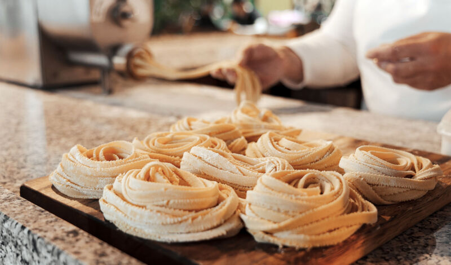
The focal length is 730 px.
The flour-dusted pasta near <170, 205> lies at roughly 20.0 inches from the camera.
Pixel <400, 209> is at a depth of 21.3 inches.
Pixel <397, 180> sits 21.5 inches from the camera.
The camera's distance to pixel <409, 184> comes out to 21.6 inches.
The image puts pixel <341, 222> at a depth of 19.9 inches.
